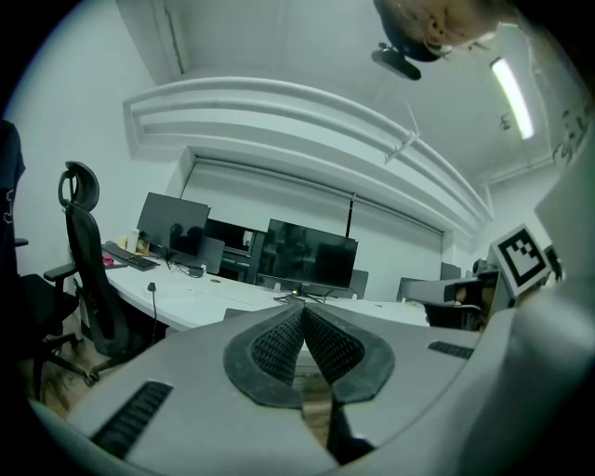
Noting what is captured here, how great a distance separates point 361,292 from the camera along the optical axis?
102.0 cm

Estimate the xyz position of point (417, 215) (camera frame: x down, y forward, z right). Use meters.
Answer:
(-0.270, 1.445, 1.496)

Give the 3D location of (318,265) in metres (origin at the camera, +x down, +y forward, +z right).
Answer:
(0.182, 0.864, 0.122)

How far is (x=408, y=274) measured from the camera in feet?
4.781

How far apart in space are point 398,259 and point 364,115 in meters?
1.503

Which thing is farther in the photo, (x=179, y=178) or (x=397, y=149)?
(x=179, y=178)

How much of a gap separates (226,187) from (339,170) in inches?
42.20

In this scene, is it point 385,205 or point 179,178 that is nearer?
point 179,178

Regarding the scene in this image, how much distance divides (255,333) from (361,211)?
5.100 feet

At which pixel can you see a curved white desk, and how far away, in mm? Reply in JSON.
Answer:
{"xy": [214, 297], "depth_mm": 556}

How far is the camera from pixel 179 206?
0.773 m

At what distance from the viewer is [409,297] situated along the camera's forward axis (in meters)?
0.150

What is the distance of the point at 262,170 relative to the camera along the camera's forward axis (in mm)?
1237

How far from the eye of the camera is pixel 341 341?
6.4 cm

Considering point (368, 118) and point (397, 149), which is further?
point (397, 149)

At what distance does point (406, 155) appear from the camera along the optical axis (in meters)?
0.930

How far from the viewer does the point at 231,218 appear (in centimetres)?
118.8

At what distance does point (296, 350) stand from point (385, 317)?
3.033ft

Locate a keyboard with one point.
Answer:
(130,257)
